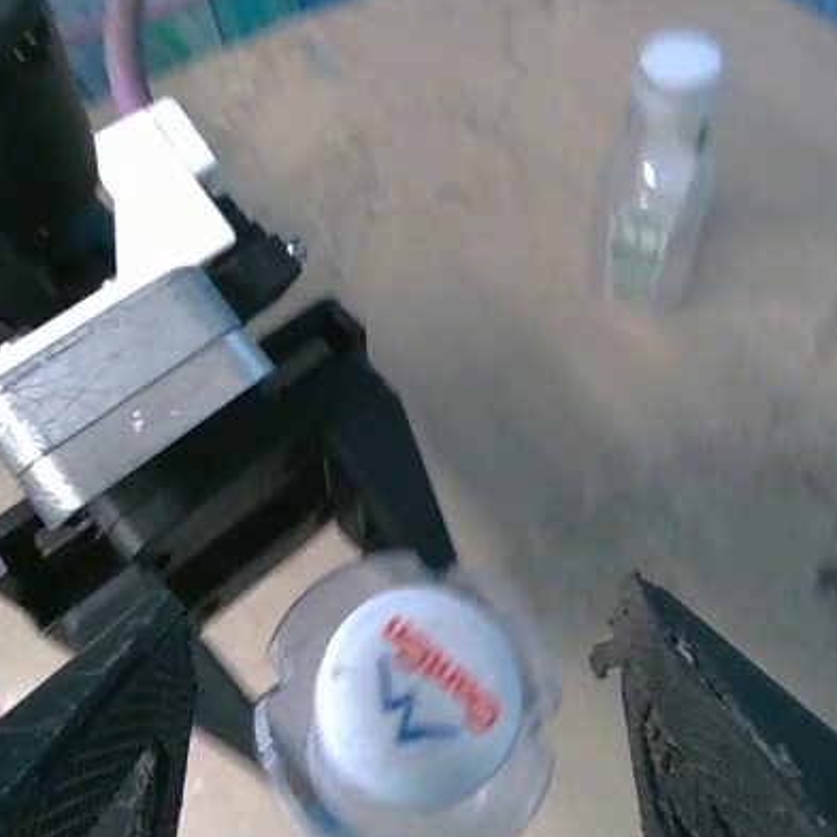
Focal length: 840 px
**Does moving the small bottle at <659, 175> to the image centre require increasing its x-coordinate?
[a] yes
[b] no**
[b]

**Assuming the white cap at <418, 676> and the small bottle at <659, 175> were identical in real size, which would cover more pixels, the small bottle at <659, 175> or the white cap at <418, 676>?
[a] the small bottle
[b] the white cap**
[b]

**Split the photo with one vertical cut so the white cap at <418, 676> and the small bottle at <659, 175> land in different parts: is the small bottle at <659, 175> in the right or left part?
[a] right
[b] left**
[a]

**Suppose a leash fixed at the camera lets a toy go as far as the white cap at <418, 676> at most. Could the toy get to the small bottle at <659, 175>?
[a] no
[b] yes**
[a]

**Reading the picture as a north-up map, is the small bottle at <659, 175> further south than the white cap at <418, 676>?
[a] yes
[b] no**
[b]

